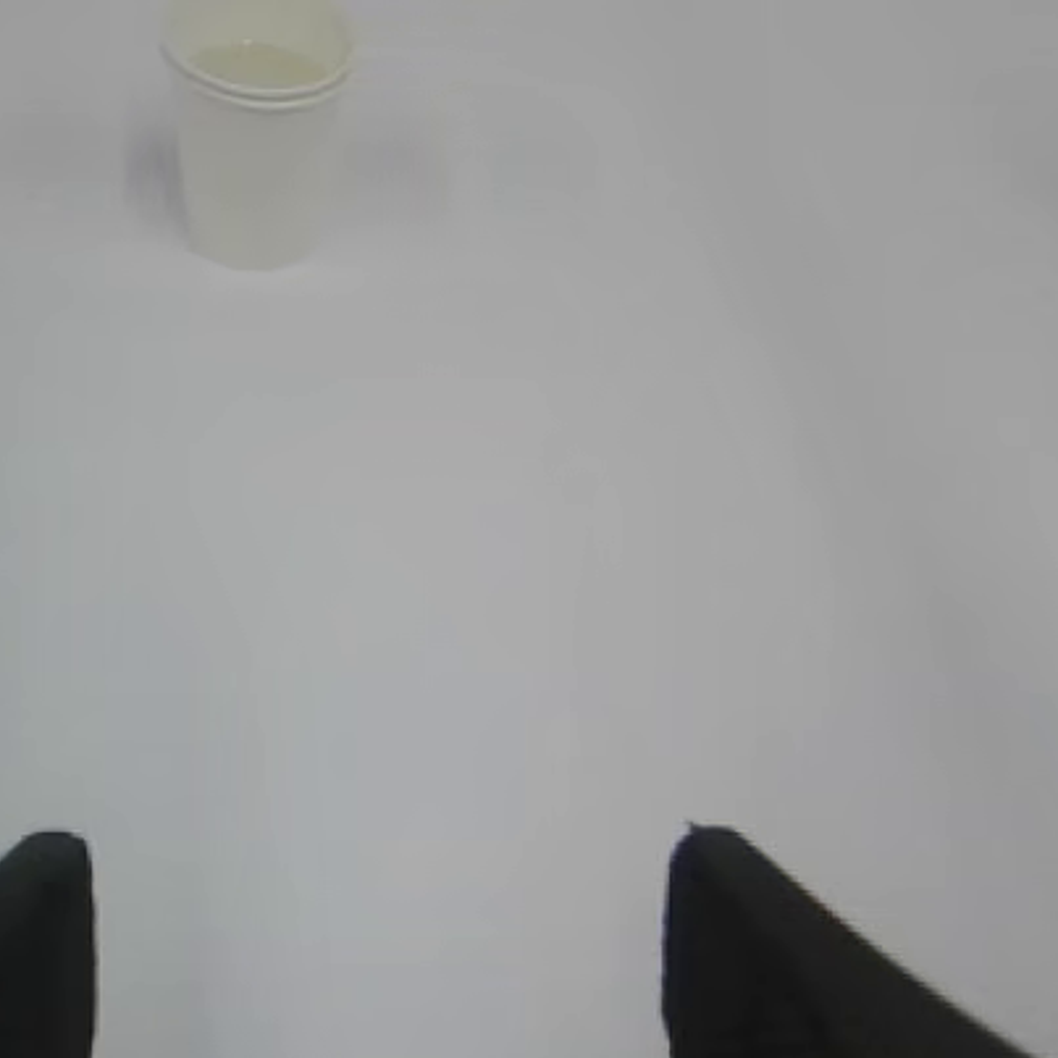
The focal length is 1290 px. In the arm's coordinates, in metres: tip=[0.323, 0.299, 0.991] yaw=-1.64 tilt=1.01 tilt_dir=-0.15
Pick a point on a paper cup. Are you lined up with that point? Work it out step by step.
Paper cup: at (261, 135)
Where the gripper would land if lowered vertically: below the picture
Error right in the picture ~ -0.019 m
Error up in the picture ~ 0.353 m
Picture right, in the arm's axes = (cos(yaw), sin(yaw)) = (cos(-1.64), sin(-1.64)) = (-0.069, -0.998)
Picture up, in the arm's axes = (-sin(yaw), cos(yaw)) = (0.998, -0.069)
Move = error right * picture right + error up * picture up = -0.019 * (-0.069, -0.998) + 0.353 * (0.998, -0.069) = (0.354, -0.005) m
Goal = tip + move = (0.323, 0.299) + (0.354, -0.005) = (0.677, 0.294) m
Distance to move = sqrt(0.354**2 + (-0.005)**2) = 0.354 m
Lined up (within 0.02 m)? 0.354 >= 0.02, so no
